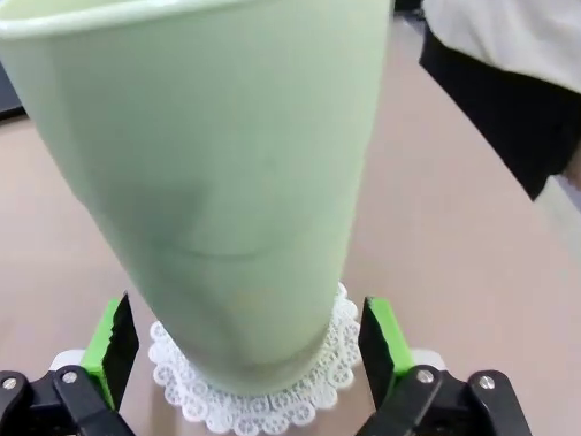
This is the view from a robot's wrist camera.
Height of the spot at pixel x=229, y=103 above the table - 14 cm
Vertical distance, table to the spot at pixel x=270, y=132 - 14 cm
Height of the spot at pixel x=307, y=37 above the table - 15 cm
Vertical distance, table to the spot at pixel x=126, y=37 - 16 cm
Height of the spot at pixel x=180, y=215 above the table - 12 cm
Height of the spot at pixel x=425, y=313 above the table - 0 cm
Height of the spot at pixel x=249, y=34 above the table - 15 cm
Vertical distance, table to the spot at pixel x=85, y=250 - 0 cm
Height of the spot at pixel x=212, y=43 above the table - 15 cm
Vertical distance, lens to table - 17 cm
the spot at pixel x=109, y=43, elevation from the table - 16 cm
